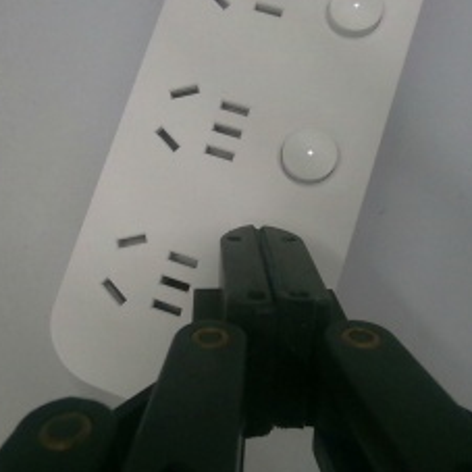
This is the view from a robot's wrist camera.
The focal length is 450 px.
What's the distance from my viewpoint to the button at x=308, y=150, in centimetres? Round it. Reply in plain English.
The estimated depth of the button at x=308, y=150 from the camera is 11 centimetres.
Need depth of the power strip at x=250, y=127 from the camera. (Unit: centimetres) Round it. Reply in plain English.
The range from the camera to the power strip at x=250, y=127 is 12 centimetres.
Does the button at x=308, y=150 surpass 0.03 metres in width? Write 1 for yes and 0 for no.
0
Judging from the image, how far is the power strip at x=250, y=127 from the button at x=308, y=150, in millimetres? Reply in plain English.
As the crow flies, the power strip at x=250, y=127 to the button at x=308, y=150 is 16 millimetres.
